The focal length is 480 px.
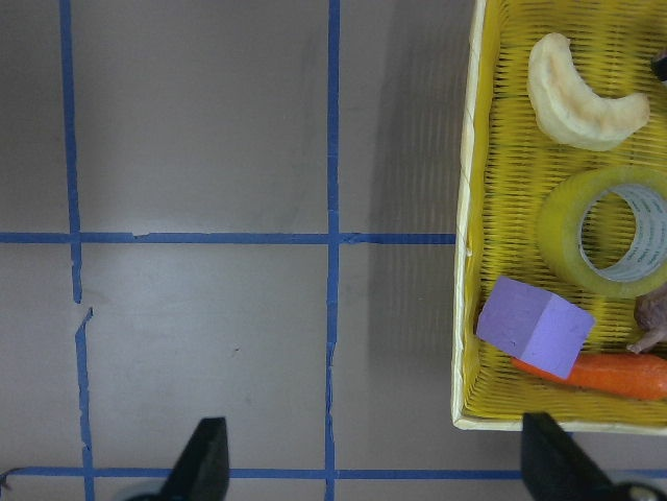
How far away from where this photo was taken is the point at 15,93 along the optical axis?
1.443ft

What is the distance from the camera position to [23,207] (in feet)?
1.490

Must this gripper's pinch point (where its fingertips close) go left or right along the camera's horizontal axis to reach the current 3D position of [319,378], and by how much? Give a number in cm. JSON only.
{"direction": "left", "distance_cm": 2.7}

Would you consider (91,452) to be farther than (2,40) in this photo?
Yes

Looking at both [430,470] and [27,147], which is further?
[430,470]

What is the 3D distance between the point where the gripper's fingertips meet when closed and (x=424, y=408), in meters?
0.343

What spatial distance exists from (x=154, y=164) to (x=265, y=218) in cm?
11.3

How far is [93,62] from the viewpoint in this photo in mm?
436

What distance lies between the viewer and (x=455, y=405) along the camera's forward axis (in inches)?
15.66

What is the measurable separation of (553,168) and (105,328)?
0.452 metres

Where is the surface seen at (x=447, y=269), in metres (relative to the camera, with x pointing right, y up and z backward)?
(0.108, -0.017, -0.462)

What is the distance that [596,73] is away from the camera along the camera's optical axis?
0.431 m

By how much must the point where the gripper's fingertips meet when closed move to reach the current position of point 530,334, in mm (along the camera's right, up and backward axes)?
(142, -7, -219)

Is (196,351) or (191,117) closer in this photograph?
(191,117)

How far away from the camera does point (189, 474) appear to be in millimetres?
114

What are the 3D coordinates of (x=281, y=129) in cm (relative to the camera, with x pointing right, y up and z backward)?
(-4.8, 11.2, -44.4)

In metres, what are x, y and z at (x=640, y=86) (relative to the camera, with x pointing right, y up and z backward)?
(0.276, 0.150, -0.435)

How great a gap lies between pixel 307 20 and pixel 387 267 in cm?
23.5

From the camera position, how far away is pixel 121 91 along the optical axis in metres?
0.440

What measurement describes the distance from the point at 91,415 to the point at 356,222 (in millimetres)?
327

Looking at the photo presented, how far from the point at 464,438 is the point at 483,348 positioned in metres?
0.102

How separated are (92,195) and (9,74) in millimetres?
130

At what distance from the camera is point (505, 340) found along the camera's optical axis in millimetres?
397

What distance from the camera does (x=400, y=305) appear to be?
18.36 inches

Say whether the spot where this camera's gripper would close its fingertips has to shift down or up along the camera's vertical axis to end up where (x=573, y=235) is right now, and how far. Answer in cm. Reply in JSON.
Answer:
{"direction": "up", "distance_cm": 7.2}
